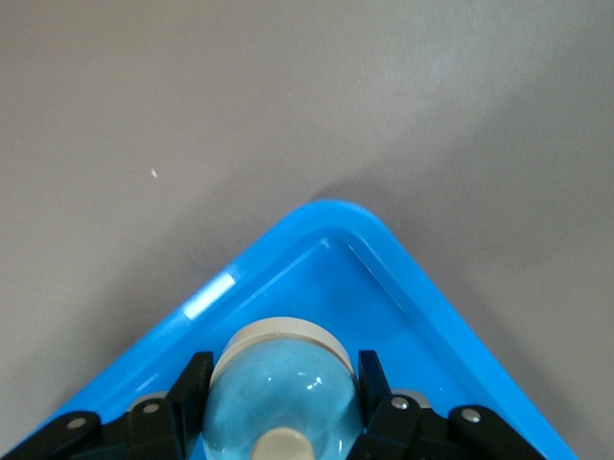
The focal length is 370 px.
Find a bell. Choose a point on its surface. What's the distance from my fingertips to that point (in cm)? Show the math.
Where the fingertips would meet: at (284, 366), depth ≈ 16.4 cm
Bell: at (280, 384), depth ≈ 12.2 cm
Ahead = object depth - fingertip depth = 12.2 - 16.4 = -4.2 cm
Right of the fingertips ≈ 0.1 cm
Down from the fingertips ≈ -0.9 cm
Straight-line distance = sqrt(ahead^2 + right^2 + down^2) = sqrt((-4.2)^2 + 0.1^2 + (-0.9)^2) = 4.3 cm
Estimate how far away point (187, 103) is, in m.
0.222
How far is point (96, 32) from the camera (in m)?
0.222
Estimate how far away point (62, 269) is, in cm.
24.3
